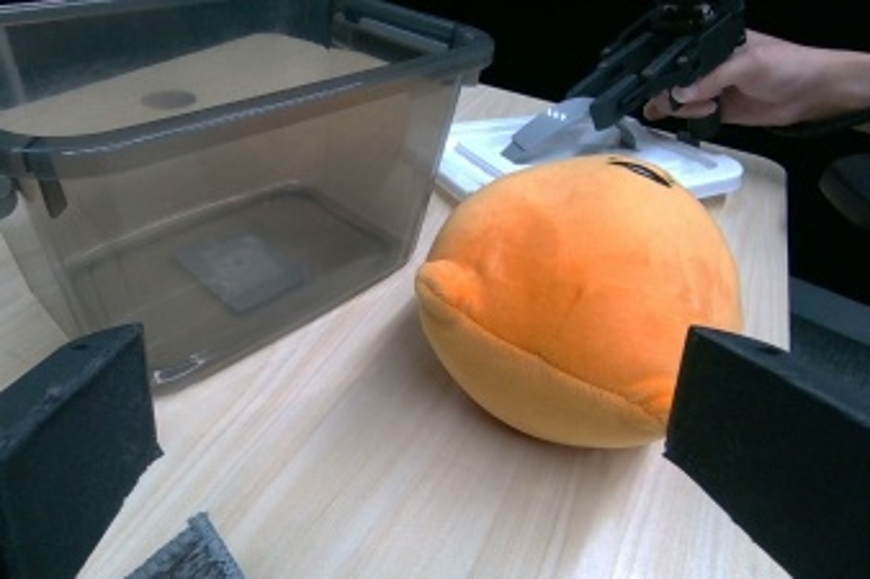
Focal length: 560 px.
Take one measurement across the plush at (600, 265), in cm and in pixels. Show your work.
Actual span ≈ 12.1 cm
Edge pixels: (493, 413), (666, 174)
Apparent span = √((666 - 493)² + (413 - 174)²) = 295 px
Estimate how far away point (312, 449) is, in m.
0.24
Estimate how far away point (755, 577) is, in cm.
20.4
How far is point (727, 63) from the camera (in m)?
0.42
